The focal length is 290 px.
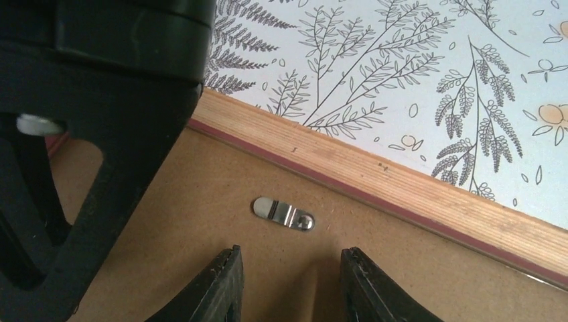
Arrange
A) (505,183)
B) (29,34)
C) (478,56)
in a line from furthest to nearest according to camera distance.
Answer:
(478,56) → (505,183) → (29,34)

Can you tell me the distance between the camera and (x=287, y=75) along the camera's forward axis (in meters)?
0.147

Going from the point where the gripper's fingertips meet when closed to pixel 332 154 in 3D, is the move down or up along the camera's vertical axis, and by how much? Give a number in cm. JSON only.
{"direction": "up", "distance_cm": 3.7}

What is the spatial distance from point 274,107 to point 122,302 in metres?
0.100

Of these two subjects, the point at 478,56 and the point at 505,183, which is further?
the point at 478,56

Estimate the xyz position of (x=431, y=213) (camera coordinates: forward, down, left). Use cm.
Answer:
(10.0, 1.9, -5.1)

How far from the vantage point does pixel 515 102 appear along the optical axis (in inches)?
5.31

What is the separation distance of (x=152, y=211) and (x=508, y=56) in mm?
185

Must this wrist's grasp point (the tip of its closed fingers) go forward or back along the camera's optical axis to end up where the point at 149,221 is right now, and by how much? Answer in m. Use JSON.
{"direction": "forward", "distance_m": 0.020}

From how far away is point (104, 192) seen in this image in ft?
0.205

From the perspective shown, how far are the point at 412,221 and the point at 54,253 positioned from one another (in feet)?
0.365

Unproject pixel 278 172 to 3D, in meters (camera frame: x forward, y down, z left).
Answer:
(0.113, 0.005, 0.002)

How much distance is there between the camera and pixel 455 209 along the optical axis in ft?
0.326

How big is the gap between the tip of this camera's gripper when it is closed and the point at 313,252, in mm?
15

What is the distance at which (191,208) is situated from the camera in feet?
0.376

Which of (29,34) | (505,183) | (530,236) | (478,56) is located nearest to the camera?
(29,34)

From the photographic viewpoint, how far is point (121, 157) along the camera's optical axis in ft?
0.189

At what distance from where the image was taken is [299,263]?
10.6 cm

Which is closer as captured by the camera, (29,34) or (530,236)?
(29,34)

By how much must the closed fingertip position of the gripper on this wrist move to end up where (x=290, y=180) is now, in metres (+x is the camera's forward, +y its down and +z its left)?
(0.017, -0.026, 0.000)

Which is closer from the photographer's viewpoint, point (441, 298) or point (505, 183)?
point (441, 298)

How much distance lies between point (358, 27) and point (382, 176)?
9.4 centimetres

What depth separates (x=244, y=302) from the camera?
0.100 meters

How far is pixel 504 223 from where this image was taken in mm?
97

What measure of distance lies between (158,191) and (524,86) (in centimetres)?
17.5

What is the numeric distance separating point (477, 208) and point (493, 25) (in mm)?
114

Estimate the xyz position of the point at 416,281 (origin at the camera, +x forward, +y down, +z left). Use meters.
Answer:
(0.101, 0.043, -0.046)
